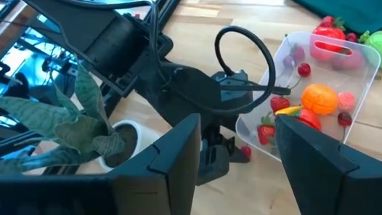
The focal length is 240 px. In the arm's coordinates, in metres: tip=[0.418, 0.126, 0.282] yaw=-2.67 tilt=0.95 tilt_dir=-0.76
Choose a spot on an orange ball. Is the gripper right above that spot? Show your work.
Orange ball: at (320, 97)
Going straight down, the gripper lands at: (314, 188)
Offset right in the image ≈ 0.034 m
Offset up in the image ≈ 0.119 m
Image right, in the arm's axes = (cos(yaw), sin(yaw)) = (cos(-2.67), sin(-2.67)) = (-0.891, -0.454)
Image up, in the arm's axes = (-sin(yaw), cos(yaw)) = (0.454, -0.891)
Move = offset right × image right + offset up × image up = 0.034 × (-0.891, -0.454) + 0.119 × (0.454, -0.891) = (0.024, -0.121) m
Target = tip + move = (0.418, 0.126) + (0.024, -0.121) = (0.442, 0.005) m
Distance to move = √(0.024² + (-0.121)²) = 0.123 m
Lined up (within 0.02 m)? 0.123 ≥ 0.02, so no
